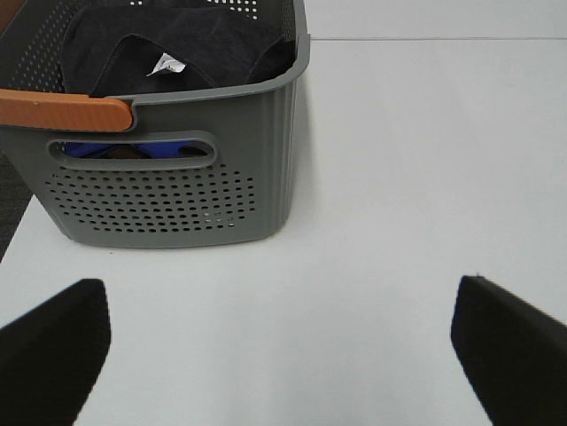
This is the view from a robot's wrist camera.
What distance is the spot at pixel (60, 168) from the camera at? 323 mm
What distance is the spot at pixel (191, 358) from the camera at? 352 mm
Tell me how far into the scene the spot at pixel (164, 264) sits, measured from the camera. 410 mm
